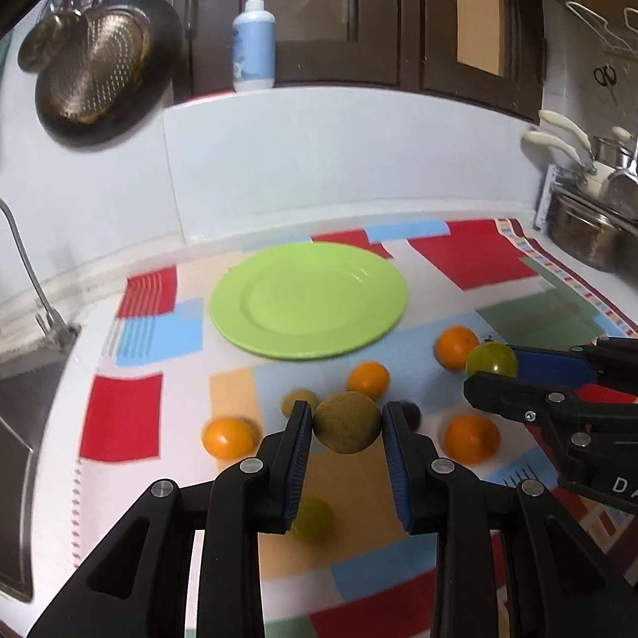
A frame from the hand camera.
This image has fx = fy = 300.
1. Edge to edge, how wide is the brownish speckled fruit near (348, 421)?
26 mm or so.
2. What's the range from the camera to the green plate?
Roughly 334 mm.
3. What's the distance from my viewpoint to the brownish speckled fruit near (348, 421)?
115 mm from the camera.
